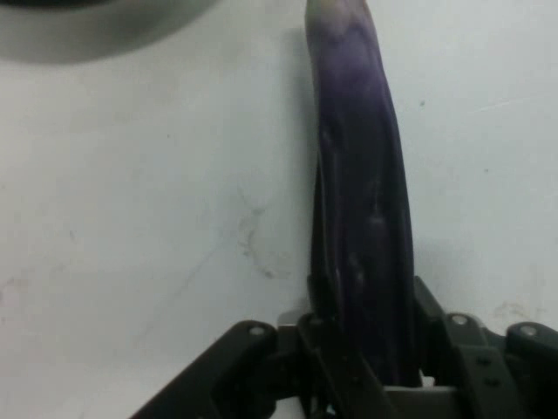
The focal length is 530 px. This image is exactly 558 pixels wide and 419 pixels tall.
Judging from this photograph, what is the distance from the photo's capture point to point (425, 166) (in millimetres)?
220

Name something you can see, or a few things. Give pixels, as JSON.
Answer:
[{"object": "eggplant", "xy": [361, 227]}]

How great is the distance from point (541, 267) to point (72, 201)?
199 mm

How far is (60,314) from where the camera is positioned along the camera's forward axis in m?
0.230

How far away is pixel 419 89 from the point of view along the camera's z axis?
0.223 metres

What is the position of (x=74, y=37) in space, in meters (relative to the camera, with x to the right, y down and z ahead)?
(-0.093, -0.078, 0.242)

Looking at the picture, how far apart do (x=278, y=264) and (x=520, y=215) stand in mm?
101

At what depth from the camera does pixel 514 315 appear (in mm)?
212

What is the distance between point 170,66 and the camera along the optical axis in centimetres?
23.6

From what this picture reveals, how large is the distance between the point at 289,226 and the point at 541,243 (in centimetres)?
10.2

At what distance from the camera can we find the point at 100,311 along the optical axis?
0.751ft

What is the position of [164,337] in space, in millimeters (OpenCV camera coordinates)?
(-49, 55, 224)

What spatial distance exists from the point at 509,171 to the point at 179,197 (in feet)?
0.456

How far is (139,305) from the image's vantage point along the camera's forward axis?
227 millimetres

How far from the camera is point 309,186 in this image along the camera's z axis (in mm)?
223
